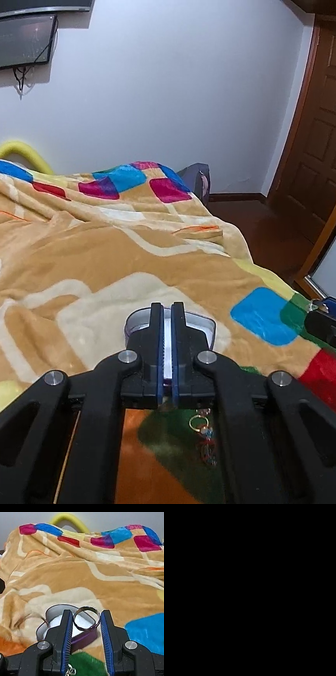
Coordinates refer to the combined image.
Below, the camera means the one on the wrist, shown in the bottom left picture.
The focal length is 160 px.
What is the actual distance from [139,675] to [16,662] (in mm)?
59

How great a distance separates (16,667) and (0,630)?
0.795ft

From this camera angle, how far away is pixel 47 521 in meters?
1.397

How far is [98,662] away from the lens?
215mm

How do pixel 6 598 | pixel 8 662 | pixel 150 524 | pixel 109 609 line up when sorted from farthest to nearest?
pixel 150 524 → pixel 6 598 → pixel 109 609 → pixel 8 662

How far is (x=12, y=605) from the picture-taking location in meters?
0.353

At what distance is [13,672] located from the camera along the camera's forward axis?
6.7 centimetres

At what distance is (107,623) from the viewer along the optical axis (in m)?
0.102

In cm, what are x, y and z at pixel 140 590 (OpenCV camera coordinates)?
(13.3, -0.5, 34.7)

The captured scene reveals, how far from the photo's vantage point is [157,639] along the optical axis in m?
0.238

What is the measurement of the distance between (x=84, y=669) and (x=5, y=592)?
30.2cm

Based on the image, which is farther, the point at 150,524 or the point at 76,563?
the point at 150,524

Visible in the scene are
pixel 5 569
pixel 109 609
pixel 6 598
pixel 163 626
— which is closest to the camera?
pixel 163 626

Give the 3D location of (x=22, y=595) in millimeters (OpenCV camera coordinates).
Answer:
(-151, 6, 385)

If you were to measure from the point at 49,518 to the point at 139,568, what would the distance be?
1179mm

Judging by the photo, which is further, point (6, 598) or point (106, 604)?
point (6, 598)

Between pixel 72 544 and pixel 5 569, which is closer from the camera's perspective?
pixel 5 569

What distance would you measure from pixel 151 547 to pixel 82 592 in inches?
17.39

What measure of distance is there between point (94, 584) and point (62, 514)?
3.889 feet

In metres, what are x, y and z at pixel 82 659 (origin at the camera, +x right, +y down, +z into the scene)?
(0.001, 0.101, 0.229)

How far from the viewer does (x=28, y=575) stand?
1.438 ft

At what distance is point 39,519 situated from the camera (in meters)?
1.387

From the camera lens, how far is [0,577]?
59.3 cm
